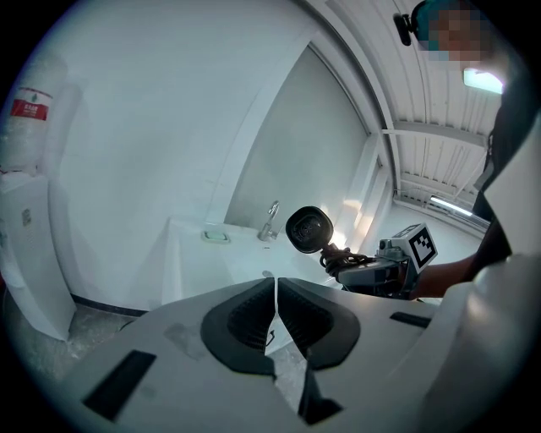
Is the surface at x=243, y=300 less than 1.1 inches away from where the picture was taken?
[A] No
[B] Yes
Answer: [A] No
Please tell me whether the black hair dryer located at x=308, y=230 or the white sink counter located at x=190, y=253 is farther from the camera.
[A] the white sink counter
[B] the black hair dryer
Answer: [A] the white sink counter
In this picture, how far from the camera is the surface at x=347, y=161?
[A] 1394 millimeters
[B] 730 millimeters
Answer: [A] 1394 millimeters
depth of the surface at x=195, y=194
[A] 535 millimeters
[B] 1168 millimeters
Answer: [A] 535 millimeters
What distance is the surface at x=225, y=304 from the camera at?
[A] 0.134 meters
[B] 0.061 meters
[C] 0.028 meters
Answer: [B] 0.061 meters
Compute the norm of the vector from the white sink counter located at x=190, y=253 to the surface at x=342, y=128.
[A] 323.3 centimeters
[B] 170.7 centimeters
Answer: [B] 170.7 centimeters
